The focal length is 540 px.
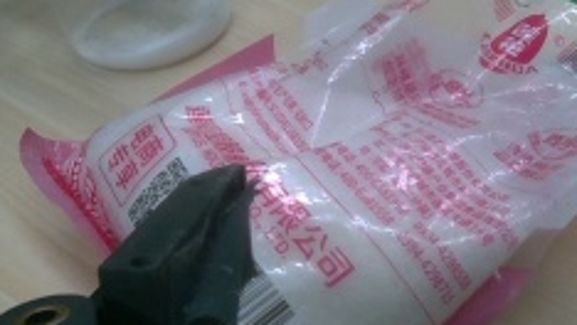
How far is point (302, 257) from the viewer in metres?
0.132

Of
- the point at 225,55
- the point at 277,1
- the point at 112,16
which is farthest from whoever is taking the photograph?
the point at 277,1

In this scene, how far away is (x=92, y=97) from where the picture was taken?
25.6 centimetres

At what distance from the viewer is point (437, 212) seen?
13.4cm

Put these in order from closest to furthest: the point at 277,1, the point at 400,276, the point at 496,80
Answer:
the point at 400,276 < the point at 496,80 < the point at 277,1

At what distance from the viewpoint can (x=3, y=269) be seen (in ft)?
0.646

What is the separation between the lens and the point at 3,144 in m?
0.242

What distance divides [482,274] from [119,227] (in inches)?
4.02

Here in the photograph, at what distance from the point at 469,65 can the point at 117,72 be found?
0.165m

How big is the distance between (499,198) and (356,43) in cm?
7.2

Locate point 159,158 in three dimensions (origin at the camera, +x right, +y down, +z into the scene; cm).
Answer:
(-3.5, -0.1, 15.8)

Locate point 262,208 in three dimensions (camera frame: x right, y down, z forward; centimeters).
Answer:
(-0.6, 1.2, 13.9)

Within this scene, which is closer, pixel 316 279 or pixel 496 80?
pixel 316 279

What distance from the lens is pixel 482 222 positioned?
131 mm

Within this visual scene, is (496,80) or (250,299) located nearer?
(250,299)

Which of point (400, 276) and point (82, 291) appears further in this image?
point (82, 291)

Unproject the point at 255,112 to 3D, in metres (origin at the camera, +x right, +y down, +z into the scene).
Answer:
(-0.010, -0.016, 0.173)

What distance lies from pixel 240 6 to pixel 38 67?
0.336ft

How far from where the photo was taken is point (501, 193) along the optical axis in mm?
137

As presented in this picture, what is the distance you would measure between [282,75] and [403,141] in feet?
0.177

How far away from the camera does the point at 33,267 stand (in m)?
0.196

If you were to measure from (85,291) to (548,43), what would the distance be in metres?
0.178

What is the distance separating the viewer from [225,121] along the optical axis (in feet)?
0.556
